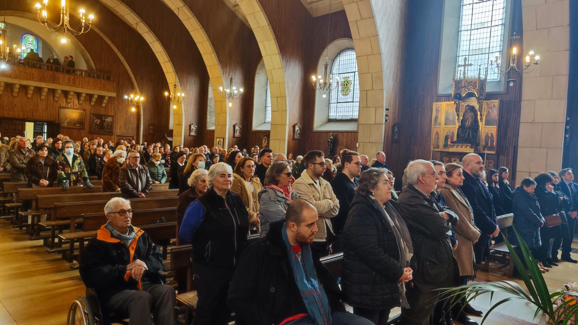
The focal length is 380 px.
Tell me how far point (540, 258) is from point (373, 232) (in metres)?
4.75

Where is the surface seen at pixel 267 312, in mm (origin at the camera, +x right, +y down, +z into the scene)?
(-109, 778, 1980)

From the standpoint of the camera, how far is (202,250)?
103 inches

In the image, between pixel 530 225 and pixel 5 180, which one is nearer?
pixel 530 225

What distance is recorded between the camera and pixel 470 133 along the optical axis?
423 inches

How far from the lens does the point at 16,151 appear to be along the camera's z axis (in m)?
7.26

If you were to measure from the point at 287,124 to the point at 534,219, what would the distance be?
9.71m

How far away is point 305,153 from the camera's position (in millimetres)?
14828

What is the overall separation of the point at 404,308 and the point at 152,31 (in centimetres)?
1596

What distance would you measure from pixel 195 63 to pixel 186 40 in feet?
3.56

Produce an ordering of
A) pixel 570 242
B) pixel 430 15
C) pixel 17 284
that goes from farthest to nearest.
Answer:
pixel 430 15 → pixel 570 242 → pixel 17 284

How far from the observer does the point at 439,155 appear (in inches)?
452

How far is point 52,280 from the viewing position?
429cm

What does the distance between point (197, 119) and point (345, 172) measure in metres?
15.3

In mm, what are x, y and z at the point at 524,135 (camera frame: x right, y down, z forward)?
(5293, -596, 8602)

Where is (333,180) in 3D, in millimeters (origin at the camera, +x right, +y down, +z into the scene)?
(458, 178, 3898)

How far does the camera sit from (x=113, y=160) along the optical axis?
6.03 m

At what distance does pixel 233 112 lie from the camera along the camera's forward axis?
16.5m

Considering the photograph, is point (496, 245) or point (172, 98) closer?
point (496, 245)

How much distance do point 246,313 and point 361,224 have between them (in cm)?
93

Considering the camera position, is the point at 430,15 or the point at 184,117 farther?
the point at 184,117

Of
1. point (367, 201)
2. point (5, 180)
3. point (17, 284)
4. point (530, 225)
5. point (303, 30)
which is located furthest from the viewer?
point (303, 30)

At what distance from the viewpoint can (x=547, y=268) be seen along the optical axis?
5645mm
